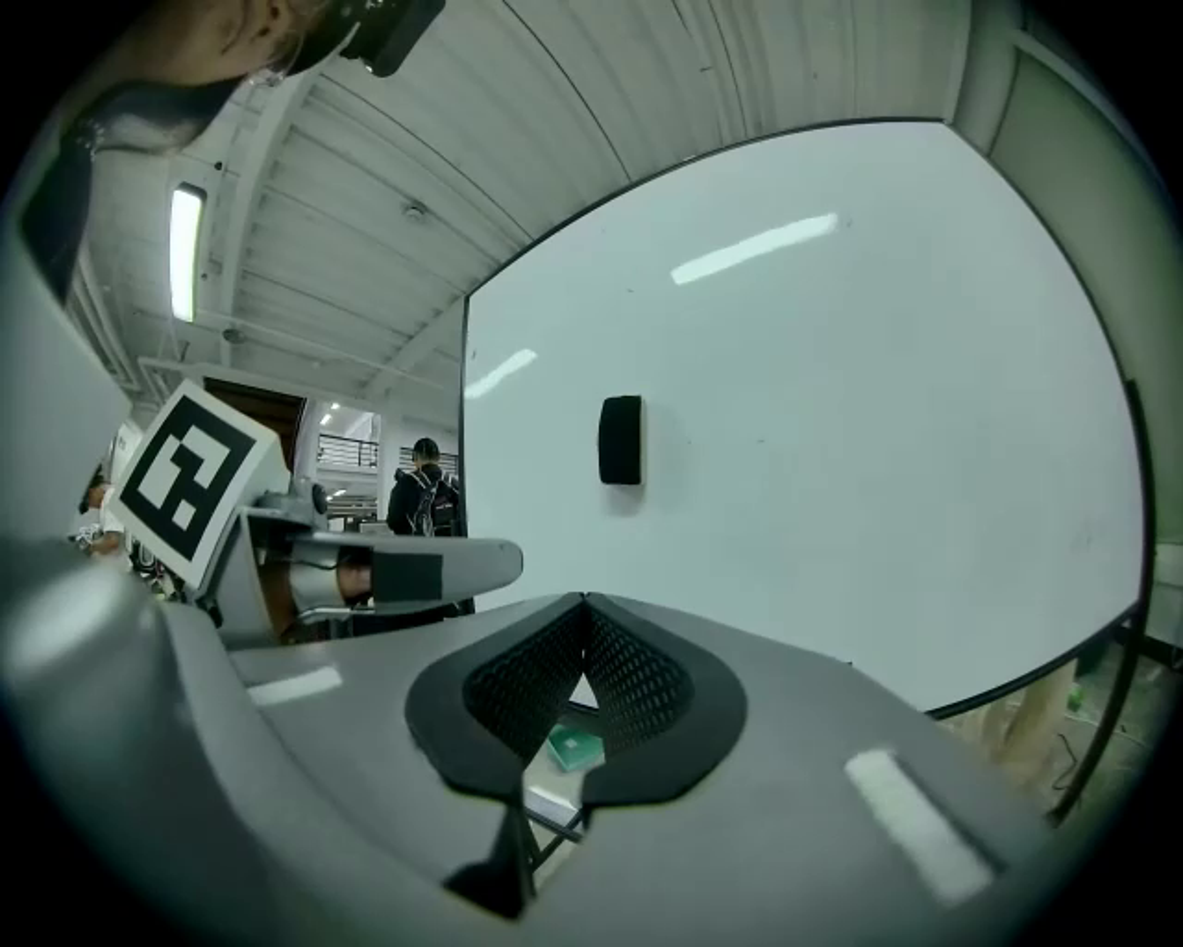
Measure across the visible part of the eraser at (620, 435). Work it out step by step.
True size: about 10.9 cm
Endpoints: (620, 396), (620, 485)
Size in the image = 485 - 396 = 89 px
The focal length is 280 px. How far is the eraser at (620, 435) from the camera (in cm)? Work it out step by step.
Distance = focal length * true size / size in the image = 280 * 10.9 / 89 = 34.3 cm
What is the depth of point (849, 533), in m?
0.211
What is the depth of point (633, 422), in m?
0.328
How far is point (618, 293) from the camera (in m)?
0.369
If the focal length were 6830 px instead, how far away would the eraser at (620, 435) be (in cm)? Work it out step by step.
Distance = focal length * true size / size in the image = 6830 * 10.9 / 89 = 836.5 cm
